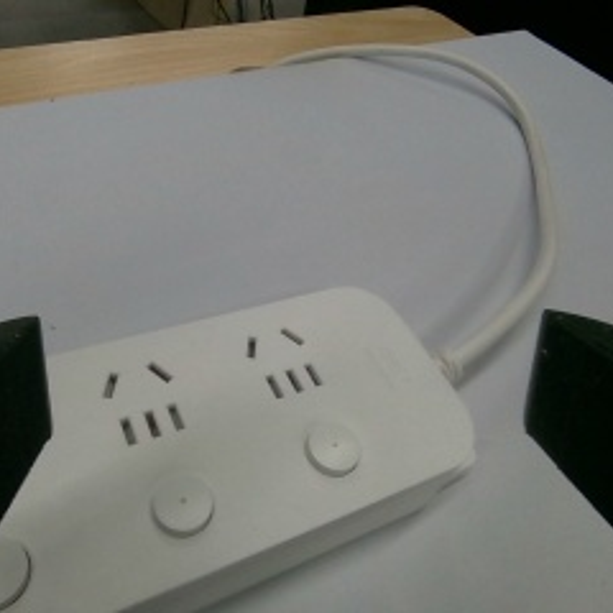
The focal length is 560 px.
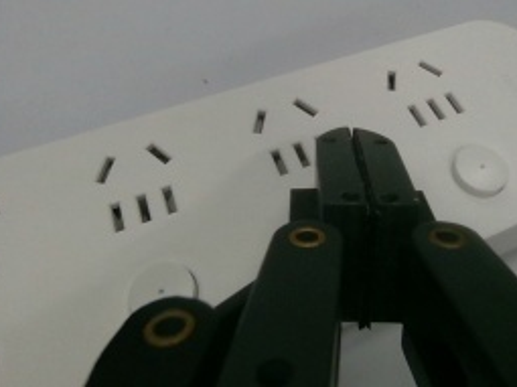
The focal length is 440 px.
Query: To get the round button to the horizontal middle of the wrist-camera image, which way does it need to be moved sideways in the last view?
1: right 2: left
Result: 2
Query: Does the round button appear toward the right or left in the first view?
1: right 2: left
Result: 2
